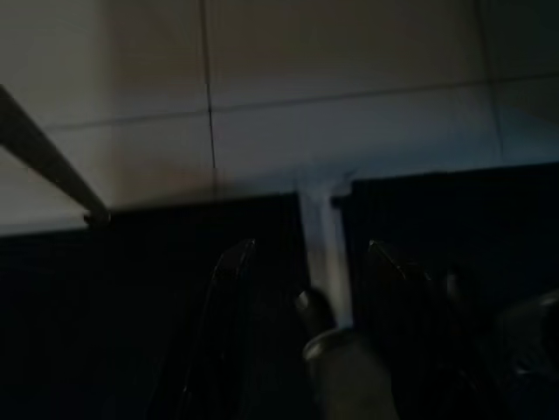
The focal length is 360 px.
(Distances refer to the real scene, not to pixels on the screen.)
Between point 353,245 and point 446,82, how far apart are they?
45.3cm

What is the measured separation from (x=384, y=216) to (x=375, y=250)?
63.6 cm

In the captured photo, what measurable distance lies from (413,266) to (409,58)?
868mm

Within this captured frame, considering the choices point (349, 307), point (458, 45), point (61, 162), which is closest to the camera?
point (61, 162)

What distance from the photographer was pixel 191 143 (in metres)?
0.748

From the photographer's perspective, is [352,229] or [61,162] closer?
[61,162]

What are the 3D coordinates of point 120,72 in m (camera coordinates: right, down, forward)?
(-0.357, -0.302, 0.787)

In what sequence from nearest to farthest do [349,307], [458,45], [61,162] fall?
[61,162] → [349,307] → [458,45]

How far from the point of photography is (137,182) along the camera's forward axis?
733 mm

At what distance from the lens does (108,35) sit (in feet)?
2.646

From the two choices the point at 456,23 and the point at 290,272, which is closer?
the point at 290,272

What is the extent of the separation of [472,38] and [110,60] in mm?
840

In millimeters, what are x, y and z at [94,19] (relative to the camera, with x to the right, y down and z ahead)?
(-429, -433, 814)

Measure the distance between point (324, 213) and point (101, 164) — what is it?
472 millimetres

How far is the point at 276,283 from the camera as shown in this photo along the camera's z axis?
0.697m

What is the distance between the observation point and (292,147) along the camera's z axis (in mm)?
745

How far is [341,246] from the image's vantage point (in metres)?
0.706

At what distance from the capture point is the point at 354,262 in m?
0.701

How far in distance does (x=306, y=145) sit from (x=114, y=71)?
458 mm

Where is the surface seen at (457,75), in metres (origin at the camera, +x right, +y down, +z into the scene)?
(0.409, -0.310, 0.828)

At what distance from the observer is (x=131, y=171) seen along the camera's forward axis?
73.8cm

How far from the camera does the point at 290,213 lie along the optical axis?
71.8 cm
